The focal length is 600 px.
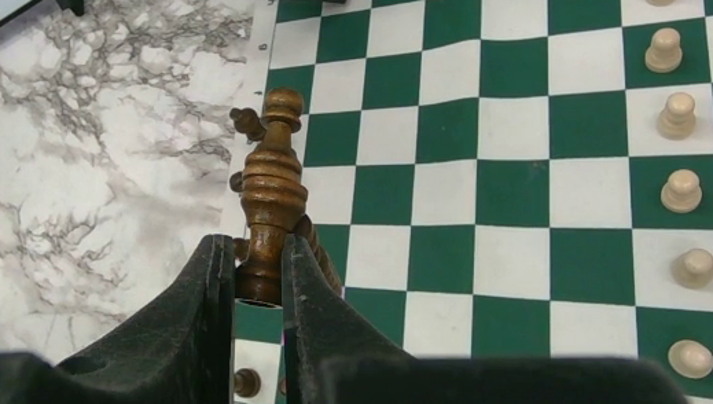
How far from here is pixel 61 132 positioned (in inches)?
19.21

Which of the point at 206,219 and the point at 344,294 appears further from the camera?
the point at 206,219

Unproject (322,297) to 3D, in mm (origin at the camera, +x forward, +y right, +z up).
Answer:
(101, -6, -16)

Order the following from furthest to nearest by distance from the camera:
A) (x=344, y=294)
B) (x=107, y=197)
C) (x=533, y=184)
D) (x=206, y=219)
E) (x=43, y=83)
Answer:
(x=43, y=83) > (x=107, y=197) > (x=206, y=219) > (x=344, y=294) > (x=533, y=184)

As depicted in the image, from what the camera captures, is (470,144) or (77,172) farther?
(77,172)

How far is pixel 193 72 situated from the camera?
1.464 feet

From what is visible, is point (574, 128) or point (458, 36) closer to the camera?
point (574, 128)

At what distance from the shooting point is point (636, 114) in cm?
32.0

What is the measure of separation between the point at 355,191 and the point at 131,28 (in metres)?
0.270

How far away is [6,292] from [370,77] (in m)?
0.342

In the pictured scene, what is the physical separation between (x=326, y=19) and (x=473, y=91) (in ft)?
0.400

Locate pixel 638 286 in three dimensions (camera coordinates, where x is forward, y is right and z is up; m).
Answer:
(0.299, 0.131, -0.039)

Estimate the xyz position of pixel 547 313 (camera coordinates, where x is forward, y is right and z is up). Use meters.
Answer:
(0.310, 0.093, -0.055)

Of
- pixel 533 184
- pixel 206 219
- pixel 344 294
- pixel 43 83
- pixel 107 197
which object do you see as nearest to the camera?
pixel 533 184

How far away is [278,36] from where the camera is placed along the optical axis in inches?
16.66

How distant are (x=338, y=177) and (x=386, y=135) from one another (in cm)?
3.9

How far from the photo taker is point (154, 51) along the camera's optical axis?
471mm

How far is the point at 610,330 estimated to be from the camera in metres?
0.299

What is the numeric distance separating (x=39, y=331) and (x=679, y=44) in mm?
454

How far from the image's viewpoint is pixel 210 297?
100 mm

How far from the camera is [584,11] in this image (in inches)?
13.57

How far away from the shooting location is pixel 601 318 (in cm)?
30.1

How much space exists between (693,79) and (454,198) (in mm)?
131
